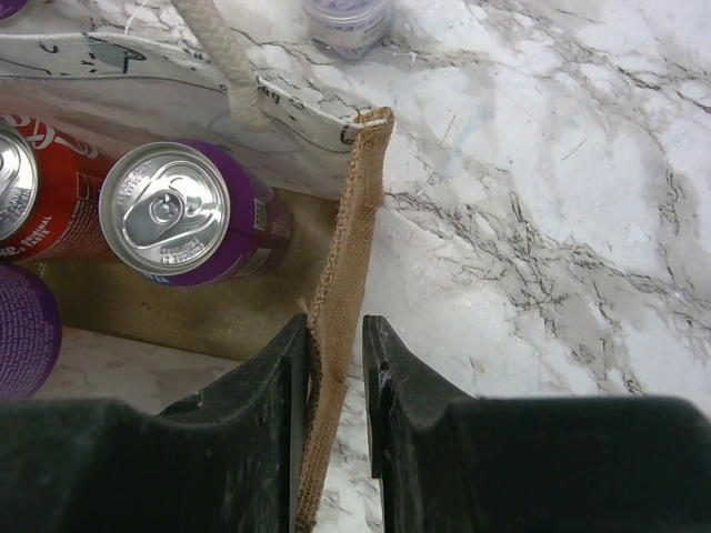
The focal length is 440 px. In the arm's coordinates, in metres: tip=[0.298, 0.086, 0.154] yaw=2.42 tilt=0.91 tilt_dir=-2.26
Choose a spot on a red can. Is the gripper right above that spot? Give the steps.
Red can: at (23, 188)
Where the gripper would land: (337, 322)
Offset right in the image ≈ -0.129 m
Offset up in the image ≈ 0.051 m
Image right, in the arm's axes = (cos(yaw), sin(yaw)) = (cos(2.42), sin(2.42)) = (-0.751, 0.661)
Image up, in the arm's axes = (-sin(yaw), cos(yaw)) = (-0.661, -0.751)
Move = offset right * image right + offset up * image up = -0.129 * (-0.751, 0.661) + 0.051 * (-0.661, -0.751) = (0.063, -0.124) m
Goal = tip + move = (0.298, 0.086) + (0.063, -0.124) = (0.361, -0.038) m
Length of the move = sqrt(0.063^2 + (-0.124)^2) = 0.139 m
Lined up (within 0.02 m)? 0.139 >= 0.02, so no
